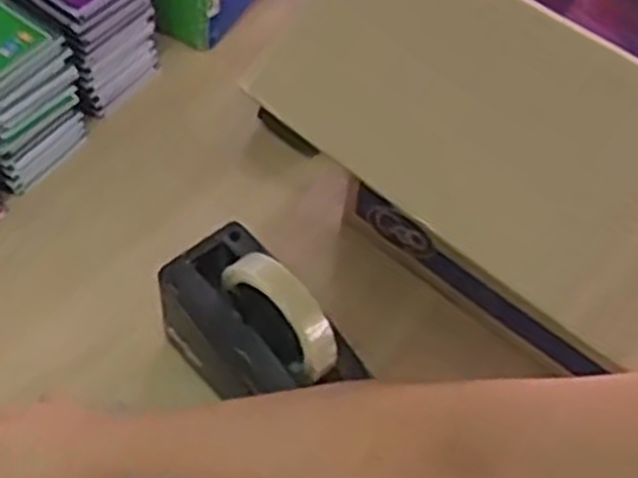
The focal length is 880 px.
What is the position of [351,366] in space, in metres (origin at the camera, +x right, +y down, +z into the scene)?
(0.022, 0.090, 0.619)

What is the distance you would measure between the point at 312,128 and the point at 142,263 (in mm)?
369

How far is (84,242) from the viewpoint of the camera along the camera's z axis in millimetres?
796

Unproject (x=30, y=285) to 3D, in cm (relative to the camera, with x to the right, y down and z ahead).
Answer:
(-26.2, 4.2, 77.7)

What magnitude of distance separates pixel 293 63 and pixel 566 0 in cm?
34.0

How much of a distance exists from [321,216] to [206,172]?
0.11 m

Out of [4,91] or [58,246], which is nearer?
[4,91]

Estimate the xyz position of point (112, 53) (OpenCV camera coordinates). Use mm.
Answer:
(-196, -175, 824)

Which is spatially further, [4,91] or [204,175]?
[204,175]

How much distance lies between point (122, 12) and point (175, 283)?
30.7cm

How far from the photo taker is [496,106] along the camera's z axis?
0.43 meters

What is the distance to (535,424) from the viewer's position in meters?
0.39

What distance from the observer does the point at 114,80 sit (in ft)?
2.77

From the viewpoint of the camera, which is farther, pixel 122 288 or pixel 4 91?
pixel 122 288

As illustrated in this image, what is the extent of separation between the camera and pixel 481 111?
17.18 inches

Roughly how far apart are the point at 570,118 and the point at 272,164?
406 millimetres

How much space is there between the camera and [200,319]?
61.2 cm

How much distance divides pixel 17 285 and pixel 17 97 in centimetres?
17.0

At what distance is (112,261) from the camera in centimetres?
80.4

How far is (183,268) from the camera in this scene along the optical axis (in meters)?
0.64

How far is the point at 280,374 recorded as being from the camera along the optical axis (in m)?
0.60
